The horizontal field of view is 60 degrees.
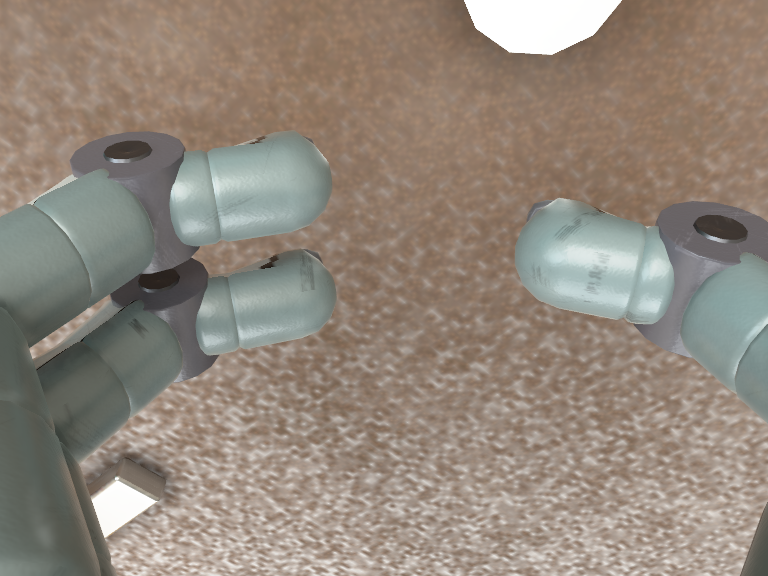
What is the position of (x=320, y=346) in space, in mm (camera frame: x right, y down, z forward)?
(-23, 21, 235)

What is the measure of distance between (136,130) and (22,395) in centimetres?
14.2

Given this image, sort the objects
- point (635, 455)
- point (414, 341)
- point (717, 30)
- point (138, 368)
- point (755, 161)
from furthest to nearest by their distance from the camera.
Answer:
point (635, 455) > point (414, 341) > point (755, 161) > point (717, 30) > point (138, 368)

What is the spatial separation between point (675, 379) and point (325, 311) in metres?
0.170

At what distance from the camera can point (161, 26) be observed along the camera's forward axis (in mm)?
169

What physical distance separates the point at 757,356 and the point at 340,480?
0.218 metres

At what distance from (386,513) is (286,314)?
0.678 feet

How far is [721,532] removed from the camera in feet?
0.963

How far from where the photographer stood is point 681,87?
0.571 feet

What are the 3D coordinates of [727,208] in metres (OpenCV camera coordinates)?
(0.055, -0.013, 0.105)

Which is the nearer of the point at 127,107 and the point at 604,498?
the point at 127,107

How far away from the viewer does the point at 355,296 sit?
8.68 inches

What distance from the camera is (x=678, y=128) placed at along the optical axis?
0.593 feet

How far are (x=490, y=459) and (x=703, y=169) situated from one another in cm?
14.0

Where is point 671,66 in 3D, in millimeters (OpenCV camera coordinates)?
(75, -57, 171)

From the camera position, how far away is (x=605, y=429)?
0.838 ft

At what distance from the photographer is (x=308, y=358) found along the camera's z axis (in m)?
0.238

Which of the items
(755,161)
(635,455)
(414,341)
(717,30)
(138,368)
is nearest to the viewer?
(138,368)

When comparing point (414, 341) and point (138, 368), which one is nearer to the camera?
point (138, 368)

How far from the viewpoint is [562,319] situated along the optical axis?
22.3 cm

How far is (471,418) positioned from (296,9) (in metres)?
0.160

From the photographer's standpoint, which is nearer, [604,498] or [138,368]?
[138,368]

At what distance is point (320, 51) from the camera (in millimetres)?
172
